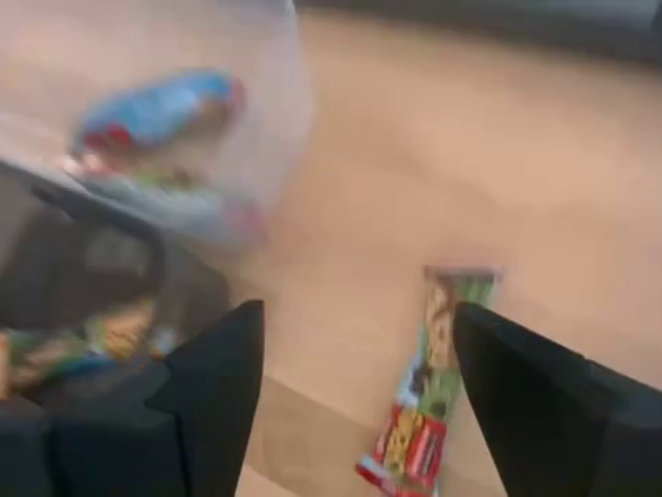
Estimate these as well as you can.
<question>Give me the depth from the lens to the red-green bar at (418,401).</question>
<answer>Around 232 mm</answer>
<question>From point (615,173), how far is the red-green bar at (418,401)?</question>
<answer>Around 165 mm</answer>
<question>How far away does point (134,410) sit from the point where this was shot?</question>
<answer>Around 55 mm</answer>
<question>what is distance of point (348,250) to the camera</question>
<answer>Around 266 mm</answer>
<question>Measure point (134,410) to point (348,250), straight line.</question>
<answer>Around 214 mm</answer>
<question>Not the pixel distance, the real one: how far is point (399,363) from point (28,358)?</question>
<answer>Around 227 mm</answer>
